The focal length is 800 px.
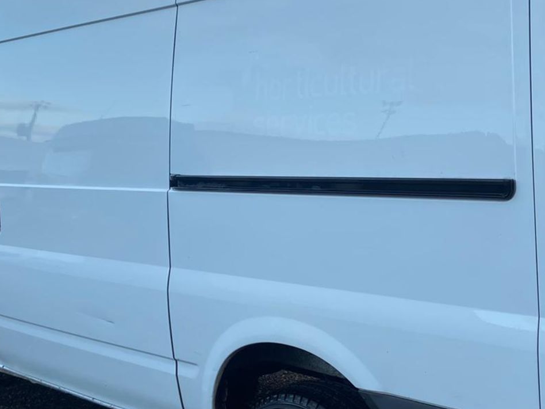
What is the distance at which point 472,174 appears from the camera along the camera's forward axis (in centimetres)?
219

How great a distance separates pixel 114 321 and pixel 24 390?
2220 mm

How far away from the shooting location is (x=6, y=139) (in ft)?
13.7

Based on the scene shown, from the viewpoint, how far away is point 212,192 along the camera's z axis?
9.85ft

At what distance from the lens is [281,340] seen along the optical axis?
2.73 metres

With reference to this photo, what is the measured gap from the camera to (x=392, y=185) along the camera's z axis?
240 centimetres

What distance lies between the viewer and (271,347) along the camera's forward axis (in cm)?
287

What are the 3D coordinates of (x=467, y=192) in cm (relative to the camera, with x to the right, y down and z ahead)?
(55, -3, 221)

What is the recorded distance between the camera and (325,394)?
265 centimetres

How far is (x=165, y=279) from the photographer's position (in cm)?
322

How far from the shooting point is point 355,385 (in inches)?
99.6

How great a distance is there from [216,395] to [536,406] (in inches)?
53.1

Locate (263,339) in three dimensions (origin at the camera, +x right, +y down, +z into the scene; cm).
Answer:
(-3, 46, 279)

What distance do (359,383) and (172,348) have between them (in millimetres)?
967

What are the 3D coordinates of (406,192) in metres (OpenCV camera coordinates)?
(0.40, -0.03, 2.36)

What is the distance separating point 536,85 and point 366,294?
83 centimetres
